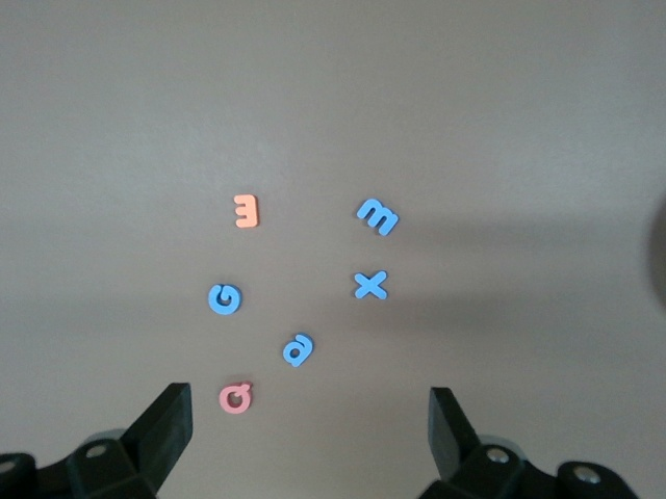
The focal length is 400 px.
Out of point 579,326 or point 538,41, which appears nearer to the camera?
point 538,41

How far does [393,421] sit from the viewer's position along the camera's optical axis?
43.8cm

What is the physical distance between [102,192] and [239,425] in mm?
286

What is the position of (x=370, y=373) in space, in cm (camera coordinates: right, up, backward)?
(3.7, -12.8, -43.1)

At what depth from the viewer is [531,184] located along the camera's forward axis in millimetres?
404

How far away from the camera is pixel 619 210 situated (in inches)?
16.00

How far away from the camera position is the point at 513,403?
43.4 cm

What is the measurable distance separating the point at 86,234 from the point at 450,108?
39.1 cm

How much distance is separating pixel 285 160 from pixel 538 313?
1.004 feet

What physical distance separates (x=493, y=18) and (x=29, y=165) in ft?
1.586

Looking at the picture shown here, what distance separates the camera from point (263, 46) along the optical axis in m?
0.389

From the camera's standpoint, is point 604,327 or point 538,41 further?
point 604,327

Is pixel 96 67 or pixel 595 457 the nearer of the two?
pixel 96 67

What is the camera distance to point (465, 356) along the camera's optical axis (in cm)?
42.7

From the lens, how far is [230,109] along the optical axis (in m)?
0.397

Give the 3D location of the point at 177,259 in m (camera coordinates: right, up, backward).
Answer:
(-0.165, -0.006, -0.417)

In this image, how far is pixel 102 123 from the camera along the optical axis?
1.312 feet

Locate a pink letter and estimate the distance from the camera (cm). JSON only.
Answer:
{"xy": [237, 396], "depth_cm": 43.2}
